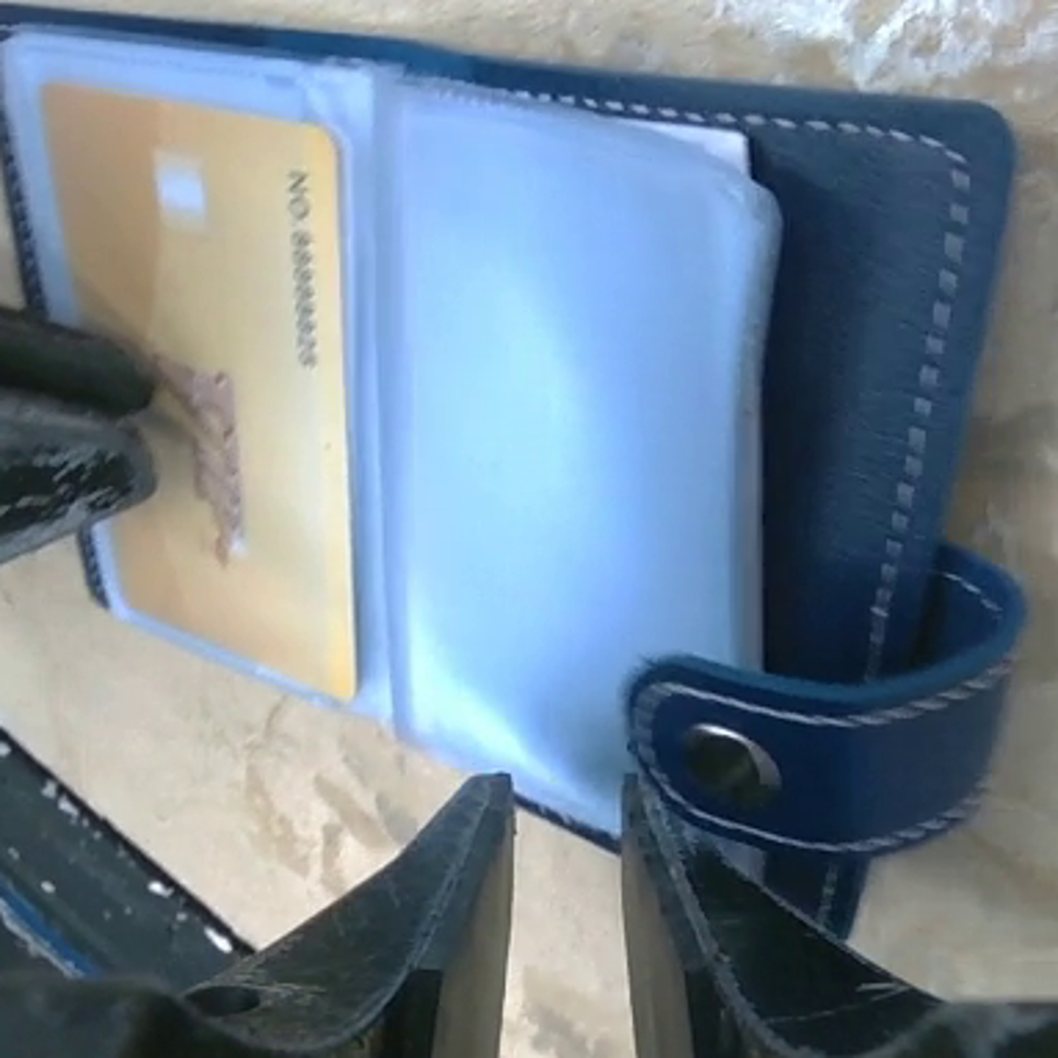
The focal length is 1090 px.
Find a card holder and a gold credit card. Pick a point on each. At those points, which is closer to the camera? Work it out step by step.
Card holder: pixel (830, 755), depth ≈ 10.5 cm
Gold credit card: pixel (197, 211), depth ≈ 14.8 cm
Depths: 10.5 < 14.8
Answer: card holder
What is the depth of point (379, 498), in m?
0.15
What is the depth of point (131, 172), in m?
0.15
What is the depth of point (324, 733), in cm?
20.4
